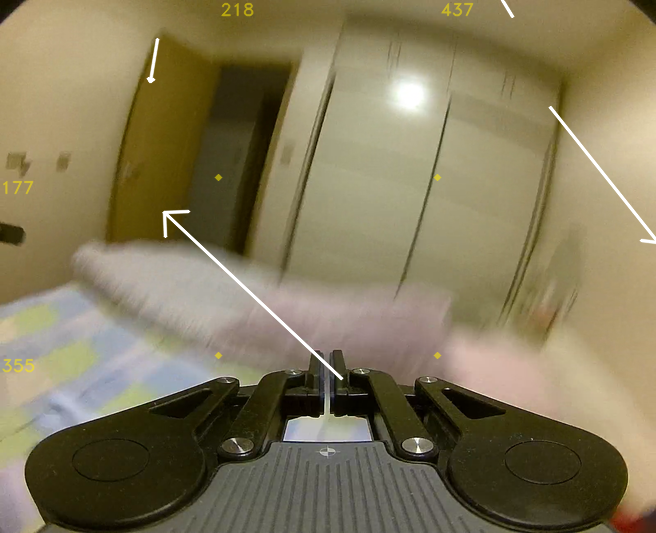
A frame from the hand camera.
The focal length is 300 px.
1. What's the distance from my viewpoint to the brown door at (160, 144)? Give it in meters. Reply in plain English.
The camera sees the brown door at (160, 144) at a depth of 1.89 metres.
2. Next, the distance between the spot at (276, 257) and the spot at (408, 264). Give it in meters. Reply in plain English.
Going straight from the spot at (276, 257) to the spot at (408, 264) covers 1.00 metres.
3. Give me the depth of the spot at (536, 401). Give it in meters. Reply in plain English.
The distance from the camera to the spot at (536, 401) comes out to 0.73 metres.
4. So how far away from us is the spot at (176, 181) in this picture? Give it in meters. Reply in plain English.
The scene depth at the spot at (176, 181) is 2.22 metres.
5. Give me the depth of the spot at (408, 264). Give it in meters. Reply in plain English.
In camera coordinates, the spot at (408, 264) has a depth of 2.17 metres.
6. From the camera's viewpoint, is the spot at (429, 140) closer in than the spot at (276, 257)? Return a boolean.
True
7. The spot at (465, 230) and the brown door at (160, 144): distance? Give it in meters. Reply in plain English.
The distance separating the spot at (465, 230) and the brown door at (160, 144) is roughly 2.35 metres.
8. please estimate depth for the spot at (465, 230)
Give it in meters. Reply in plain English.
The range from the camera to the spot at (465, 230) is 2.01 metres.
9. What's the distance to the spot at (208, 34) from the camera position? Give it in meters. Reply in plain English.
The range from the camera to the spot at (208, 34) is 1.75 metres.
